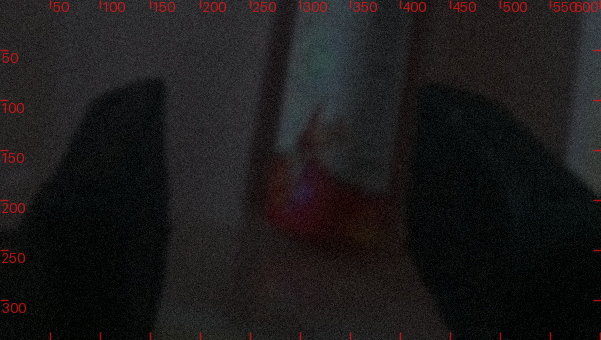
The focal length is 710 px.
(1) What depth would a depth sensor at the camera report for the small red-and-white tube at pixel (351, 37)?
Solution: Approximately 26 centimetres.
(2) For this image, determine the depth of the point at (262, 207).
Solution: Approximately 27 centimetres.
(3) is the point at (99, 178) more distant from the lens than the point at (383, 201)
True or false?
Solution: False.
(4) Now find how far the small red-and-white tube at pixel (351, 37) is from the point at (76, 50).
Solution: Approximately 11 centimetres.
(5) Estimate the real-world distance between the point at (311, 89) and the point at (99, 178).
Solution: Approximately 19 centimetres.
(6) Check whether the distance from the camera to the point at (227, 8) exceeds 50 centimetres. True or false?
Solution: False.
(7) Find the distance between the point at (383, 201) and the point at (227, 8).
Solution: Approximately 9 centimetres.
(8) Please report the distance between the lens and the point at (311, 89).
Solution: Approximately 26 centimetres.
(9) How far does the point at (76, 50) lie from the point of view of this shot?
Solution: Approximately 27 centimetres.
